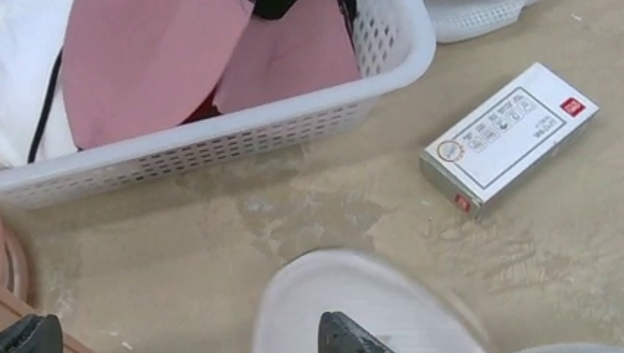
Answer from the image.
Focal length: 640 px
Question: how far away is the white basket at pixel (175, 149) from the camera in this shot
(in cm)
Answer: 41.7

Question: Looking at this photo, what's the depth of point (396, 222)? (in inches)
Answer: 18.3

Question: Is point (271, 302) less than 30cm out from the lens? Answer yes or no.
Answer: No

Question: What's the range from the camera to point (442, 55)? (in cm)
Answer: 53.2

